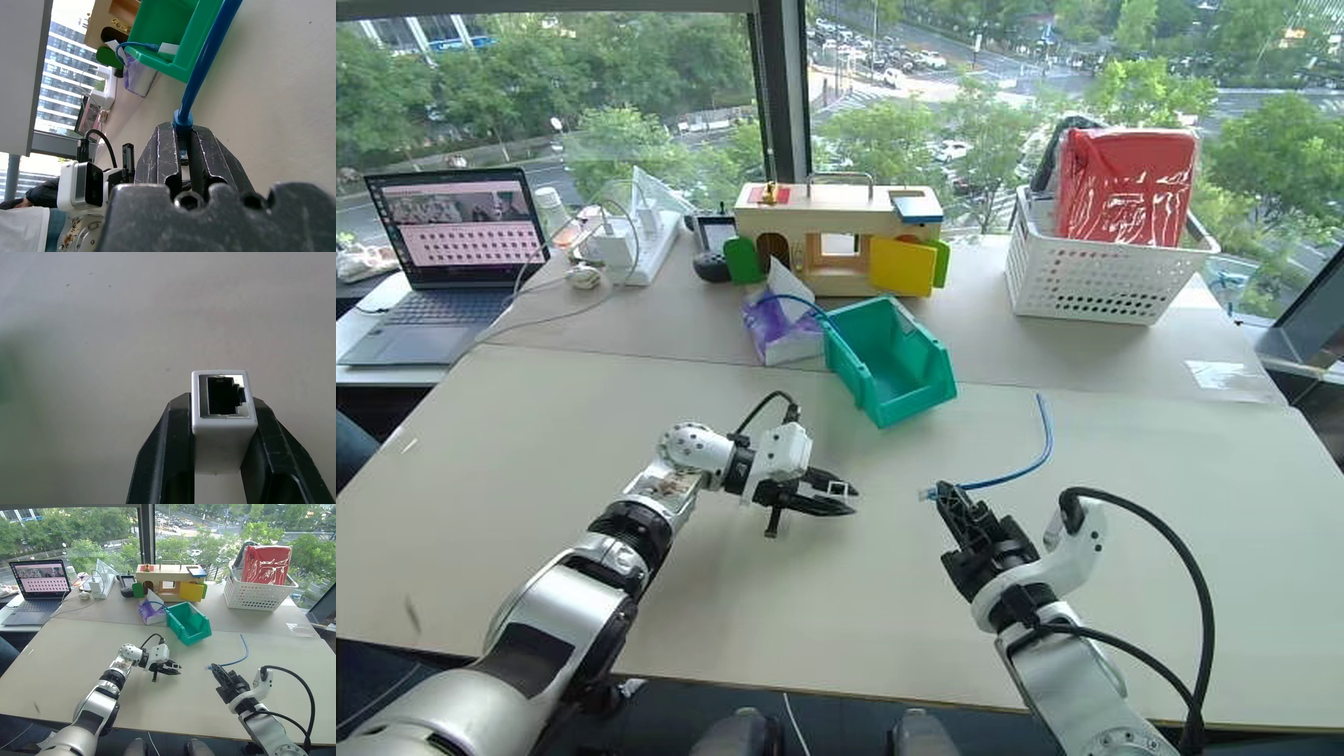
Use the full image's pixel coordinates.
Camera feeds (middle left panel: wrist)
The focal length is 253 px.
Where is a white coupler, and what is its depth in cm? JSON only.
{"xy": [221, 419], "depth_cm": 6.9}
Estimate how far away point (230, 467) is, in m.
0.084
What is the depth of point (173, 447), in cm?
6.4
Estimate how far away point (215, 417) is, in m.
0.070
